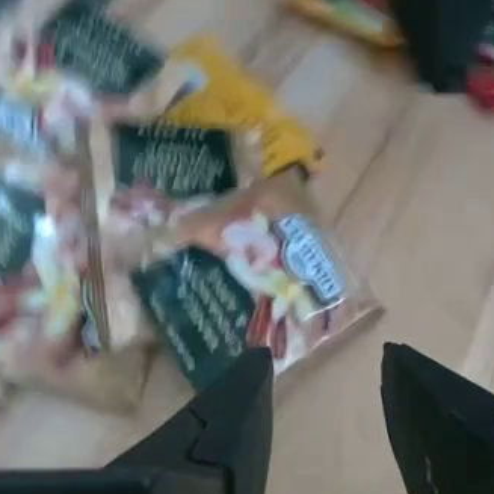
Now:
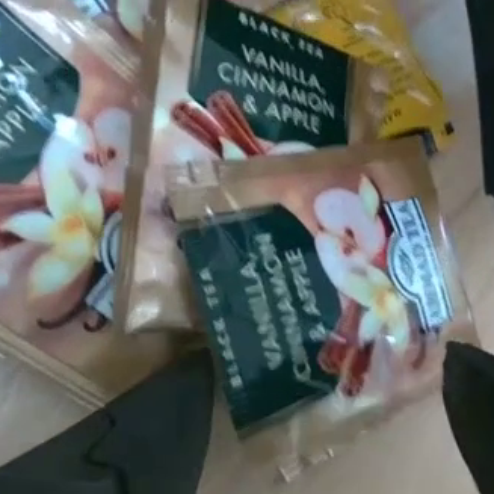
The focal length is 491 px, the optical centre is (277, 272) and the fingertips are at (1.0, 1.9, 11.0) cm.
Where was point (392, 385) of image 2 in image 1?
[309, 346]
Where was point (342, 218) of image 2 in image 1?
[242, 240]
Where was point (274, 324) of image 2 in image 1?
[208, 323]
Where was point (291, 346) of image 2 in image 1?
[224, 334]
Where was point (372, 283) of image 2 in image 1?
[274, 279]
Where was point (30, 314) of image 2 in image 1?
[48, 357]
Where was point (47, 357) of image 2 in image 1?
[67, 382]
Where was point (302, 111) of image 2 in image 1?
[198, 177]
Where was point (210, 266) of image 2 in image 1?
[154, 296]
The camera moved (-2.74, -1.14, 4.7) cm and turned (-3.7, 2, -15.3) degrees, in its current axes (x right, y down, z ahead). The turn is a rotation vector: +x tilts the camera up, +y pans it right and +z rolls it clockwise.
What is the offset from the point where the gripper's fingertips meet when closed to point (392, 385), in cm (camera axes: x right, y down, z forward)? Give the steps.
In image 1: (309, 346)
Lens distortion: small
With the camera's turn undone = (309, 346) rotated by (3.7, -2, 15.3) degrees = (276, 318)
Disparity in x = 276 - 392 = -116 px
Pixels from centre = 276 - 277 = -1 px
Depth = (focal length * move right - pixels from centre * move ahead) / disparity = (491 * (-2.74) - (-1) * 4.7) / (-116) = (-1345.34 - (-4.7)) / (-116) = -1340.64 / (-116) = 11.6 cm
Right of the camera = (x - centre x) * depth / focal length = (392 - 277) * 11.6 / 491 = 2.7 cm
Down from the camera = (y - centre y) * depth / focal length = (385 - 272) * 11.6 / 491 = 2.7 cm
From the fingertips = (right, down, depth) - fingertips = (2.7, 2.7, 11.6) - (1.0, 1.9, 11.0) = (1.7, 0.8, 0.6) cm
Between the fingers? yes
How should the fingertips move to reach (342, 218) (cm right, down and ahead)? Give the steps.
In image 1: (242, 240)
Lens distortion: small
With the camera's turn undone = (242, 240) rotated by (3.7, -2, 15.3) degrees = (239, 198)
Disparity in x = 239 - 342 = -103 px
Pixels from centre = 239 - 277 = -38 px
Depth = (focal length * move right - pixels from centre * move ahead) / disparity = (491 * (-2.74) - (-38) * 4.7) / (-103) = (-1345.34 - (-178.6)) / (-103) = -1166.74 / (-103) = 11.3 cm
Right of the camera = (x - centre x) * depth / focal length = (342 - 277) * 11.3 / 491 = 1.5 cm
Down from the camera = (y - centre y) * depth / focal length = (218 - 272) * 11.3 / 491 = -1.2 cm
From the fingertips = (right, down, depth) - fingertips = (1.5, -1.2, 11.3) - (1.0, 1.9, 11.0) = (0.5, -3.1, 0.3) cm
Between the fingers? no
